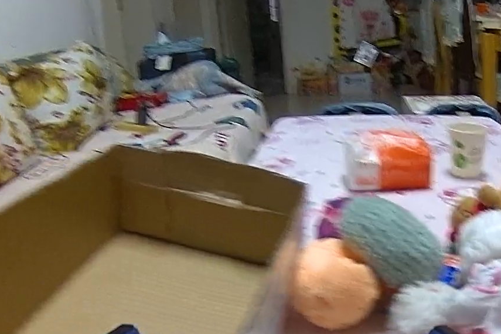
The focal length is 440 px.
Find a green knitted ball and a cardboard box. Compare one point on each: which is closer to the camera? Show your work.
Green knitted ball: pixel (394, 242), depth ≈ 31.2 cm
Cardboard box: pixel (179, 245), depth ≈ 42.0 cm
Depths: 31.2 < 42.0
Closer: green knitted ball
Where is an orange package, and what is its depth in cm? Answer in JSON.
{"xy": [384, 161], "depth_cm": 56.0}
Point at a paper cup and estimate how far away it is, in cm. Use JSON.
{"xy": [469, 137], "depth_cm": 57.7}
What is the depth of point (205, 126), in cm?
140.3
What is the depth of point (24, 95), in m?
1.120
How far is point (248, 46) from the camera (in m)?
4.392
